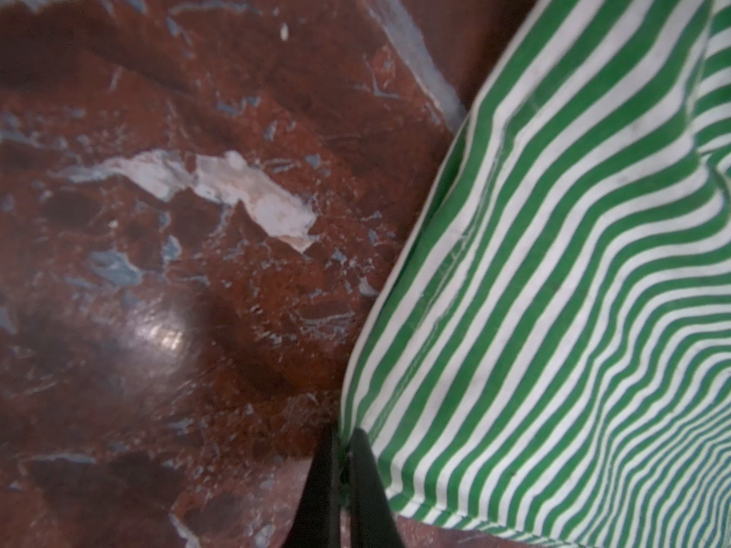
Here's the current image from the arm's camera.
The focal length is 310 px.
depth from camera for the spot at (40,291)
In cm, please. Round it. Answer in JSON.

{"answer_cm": 7}

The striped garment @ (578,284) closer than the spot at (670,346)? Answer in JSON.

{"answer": true}

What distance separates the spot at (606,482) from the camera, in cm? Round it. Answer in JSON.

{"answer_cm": 14}

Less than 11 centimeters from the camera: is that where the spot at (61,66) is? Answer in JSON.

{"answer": true}

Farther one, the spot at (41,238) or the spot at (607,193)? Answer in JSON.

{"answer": "spot at (607,193)"}

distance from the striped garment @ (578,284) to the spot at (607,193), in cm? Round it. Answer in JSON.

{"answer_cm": 3}

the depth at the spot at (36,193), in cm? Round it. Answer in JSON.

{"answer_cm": 6}

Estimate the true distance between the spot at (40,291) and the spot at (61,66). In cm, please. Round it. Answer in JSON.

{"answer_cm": 5}

